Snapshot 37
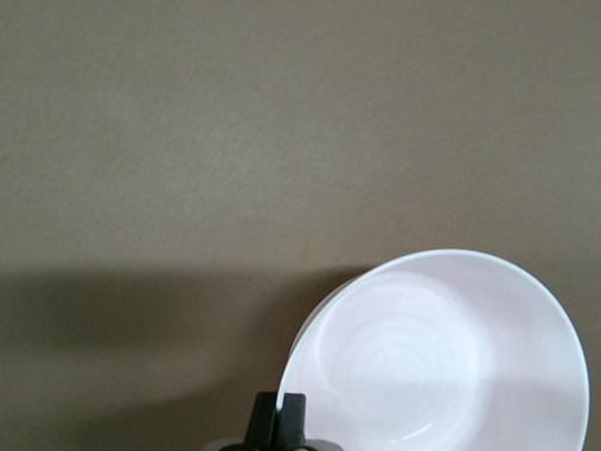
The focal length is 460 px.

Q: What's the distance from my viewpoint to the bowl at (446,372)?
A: 7.7in
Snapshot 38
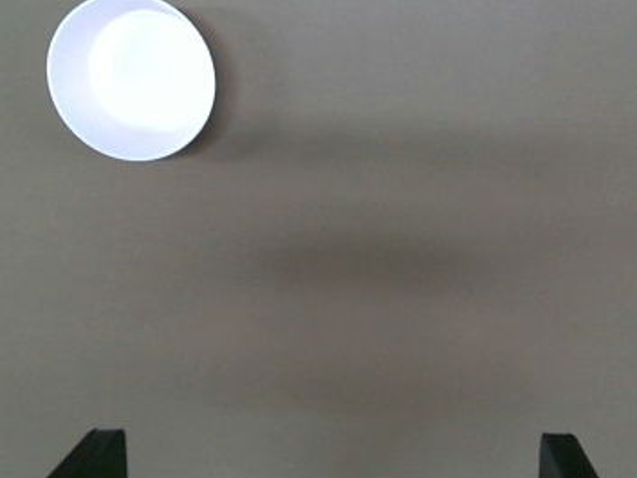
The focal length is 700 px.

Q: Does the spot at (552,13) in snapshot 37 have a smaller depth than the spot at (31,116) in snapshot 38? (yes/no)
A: yes
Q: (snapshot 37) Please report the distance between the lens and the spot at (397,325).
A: 7.6in
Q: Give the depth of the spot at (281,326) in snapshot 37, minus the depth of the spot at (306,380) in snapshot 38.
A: -16.8in
